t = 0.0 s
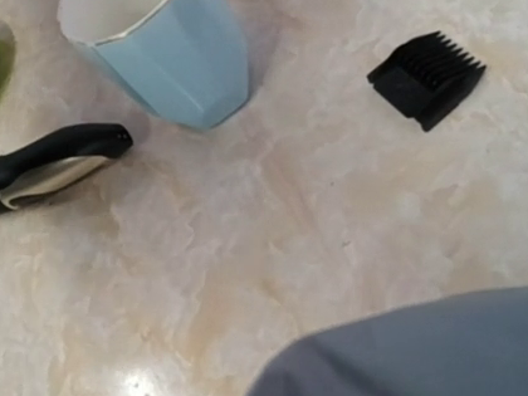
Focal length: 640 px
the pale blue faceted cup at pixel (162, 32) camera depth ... 31.1 cm
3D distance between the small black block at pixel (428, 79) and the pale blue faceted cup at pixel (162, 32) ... 14.5 cm
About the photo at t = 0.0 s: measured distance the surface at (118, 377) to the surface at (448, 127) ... 23.0 cm
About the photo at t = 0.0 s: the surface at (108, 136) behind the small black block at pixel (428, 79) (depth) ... 5.3 cm
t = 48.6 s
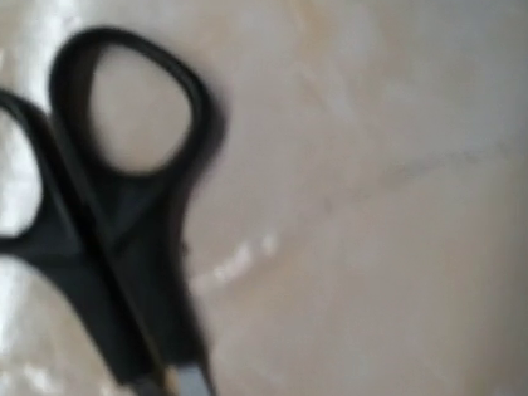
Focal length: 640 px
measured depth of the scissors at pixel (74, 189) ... 11.1 cm
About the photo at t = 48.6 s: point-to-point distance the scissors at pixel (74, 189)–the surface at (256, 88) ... 3.7 cm
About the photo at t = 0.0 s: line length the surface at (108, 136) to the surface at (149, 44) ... 10.1 cm
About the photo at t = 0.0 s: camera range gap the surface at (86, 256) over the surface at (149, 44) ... 8.8 cm
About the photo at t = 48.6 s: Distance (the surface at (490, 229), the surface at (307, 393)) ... 4.4 cm
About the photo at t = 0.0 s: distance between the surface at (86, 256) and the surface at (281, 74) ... 16.9 cm
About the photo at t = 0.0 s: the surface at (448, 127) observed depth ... 34.0 cm
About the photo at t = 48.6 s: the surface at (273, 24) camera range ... 11.2 cm
